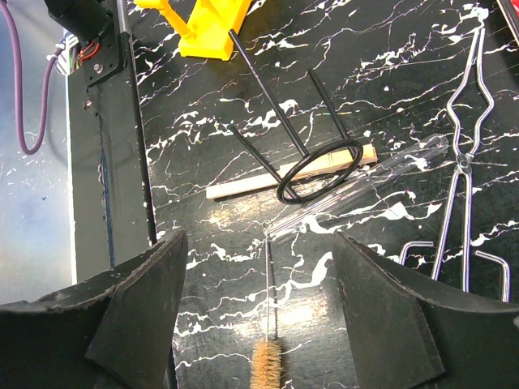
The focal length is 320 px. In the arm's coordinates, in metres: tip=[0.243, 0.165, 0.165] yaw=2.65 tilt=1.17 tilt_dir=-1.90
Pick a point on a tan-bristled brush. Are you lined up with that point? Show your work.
Tan-bristled brush: pixel (265, 377)
Spot straight below the gripper: (322, 262)
Offset right in the image ~ -0.051 m
Offset up in the image ~ -0.096 m
Image right, in the arm's axes = (cos(yaw), sin(yaw)) = (cos(2.65), sin(2.65)) = (-0.882, 0.472)
Image up, in the arm's axes = (-sin(yaw), cos(yaw)) = (-0.472, -0.882)
Move = offset right * image right + offset up * image up = -0.051 * (-0.882, 0.472) + (-0.096) * (-0.472, -0.882) = (0.090, 0.061) m
Goal = tip + move = (0.243, 0.165) + (0.090, 0.061) = (0.333, 0.226) m
Distance to move = sqrt(0.090**2 + 0.061**2) = 0.109 m
Lined up (within 0.02 m)? 0.109 >= 0.02, so no
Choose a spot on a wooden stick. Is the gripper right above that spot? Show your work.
Wooden stick: pixel (336, 161)
Spot straight below the gripper: (322, 262)
Offset right in the image ~ 0.021 m
Offset up in the image ~ 0.090 m
Image right, in the arm's axes = (cos(yaw), sin(yaw)) = (cos(2.65), sin(2.65)) = (-0.882, 0.472)
Image up, in the arm's axes = (-sin(yaw), cos(yaw)) = (-0.472, -0.882)
Move = offset right * image right + offset up * image up = 0.021 * (-0.882, 0.472) + 0.090 * (-0.472, -0.882) = (-0.061, -0.069) m
Goal = tip + move = (0.243, 0.165) + (-0.061, -0.069) = (0.182, 0.096) m
Distance to move = sqrt((-0.061)**2 + (-0.069)**2) = 0.092 m
Lined up (within 0.02 m)? 0.092 >= 0.02, so no
